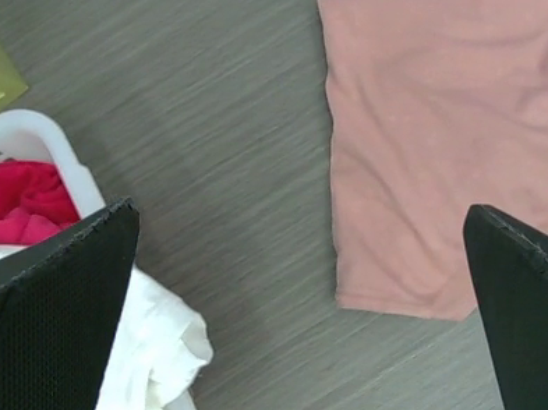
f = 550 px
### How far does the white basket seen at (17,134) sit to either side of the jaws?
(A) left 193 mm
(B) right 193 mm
(A)

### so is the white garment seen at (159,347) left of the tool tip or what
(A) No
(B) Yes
(B)

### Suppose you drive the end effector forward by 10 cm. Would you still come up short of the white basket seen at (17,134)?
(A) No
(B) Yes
(B)

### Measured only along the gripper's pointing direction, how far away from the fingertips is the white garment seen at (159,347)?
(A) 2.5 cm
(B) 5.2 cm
(A)

